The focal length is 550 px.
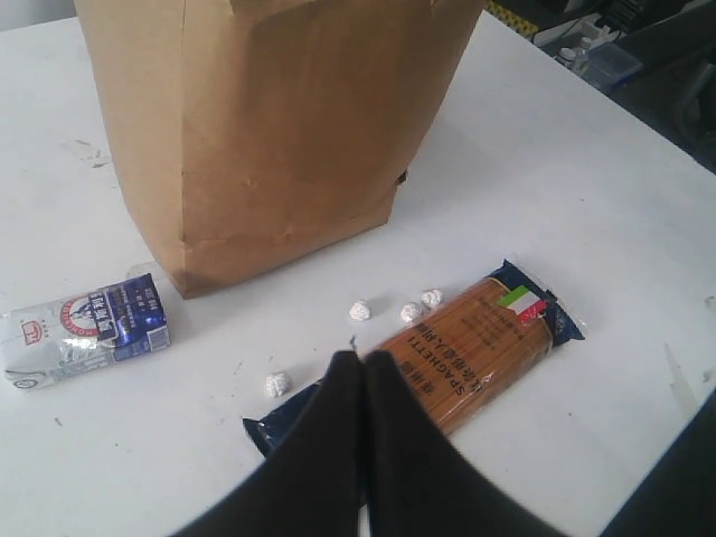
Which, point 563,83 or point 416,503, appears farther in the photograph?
point 563,83

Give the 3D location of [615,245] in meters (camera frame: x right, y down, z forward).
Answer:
(0.278, 0.001, 0.595)

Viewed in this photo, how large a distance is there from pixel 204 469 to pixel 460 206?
0.360m

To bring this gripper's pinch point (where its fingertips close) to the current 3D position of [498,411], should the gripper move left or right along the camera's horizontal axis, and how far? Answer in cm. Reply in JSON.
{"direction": "right", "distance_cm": 11.2}

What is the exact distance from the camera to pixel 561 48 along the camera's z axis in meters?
2.210

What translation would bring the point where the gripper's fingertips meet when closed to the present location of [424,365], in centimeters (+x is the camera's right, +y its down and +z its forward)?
(5.1, 6.3, 31.0)

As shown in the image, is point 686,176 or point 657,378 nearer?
point 657,378

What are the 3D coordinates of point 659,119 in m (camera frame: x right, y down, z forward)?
(1.212, -0.500, 2.228)

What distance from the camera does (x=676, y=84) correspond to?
2.445 m

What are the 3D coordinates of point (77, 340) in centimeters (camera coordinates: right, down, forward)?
(-18.7, 6.5, 37.2)

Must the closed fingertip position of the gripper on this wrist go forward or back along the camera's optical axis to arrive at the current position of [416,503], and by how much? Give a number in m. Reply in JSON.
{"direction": "back", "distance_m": 0.054}

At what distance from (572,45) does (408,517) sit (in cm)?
256.1

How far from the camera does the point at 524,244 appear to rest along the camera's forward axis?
571 millimetres

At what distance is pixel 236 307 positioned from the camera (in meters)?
0.462

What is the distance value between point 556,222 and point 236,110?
0.410m

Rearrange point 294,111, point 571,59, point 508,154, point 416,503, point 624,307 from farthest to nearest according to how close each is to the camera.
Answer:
point 571,59
point 508,154
point 624,307
point 294,111
point 416,503

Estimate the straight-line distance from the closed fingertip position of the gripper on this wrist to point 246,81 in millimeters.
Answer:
222

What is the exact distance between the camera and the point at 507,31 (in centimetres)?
86.3

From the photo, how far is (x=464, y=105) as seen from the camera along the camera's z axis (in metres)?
0.714

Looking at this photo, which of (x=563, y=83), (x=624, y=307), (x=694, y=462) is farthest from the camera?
(x=563, y=83)

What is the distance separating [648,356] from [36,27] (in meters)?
0.741

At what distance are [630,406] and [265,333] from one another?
1.022 feet

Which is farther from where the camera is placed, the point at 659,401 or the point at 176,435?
the point at 659,401

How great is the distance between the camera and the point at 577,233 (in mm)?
597

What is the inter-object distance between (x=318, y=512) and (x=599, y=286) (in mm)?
546

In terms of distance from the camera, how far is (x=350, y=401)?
3.66 inches

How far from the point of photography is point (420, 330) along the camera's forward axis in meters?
0.453
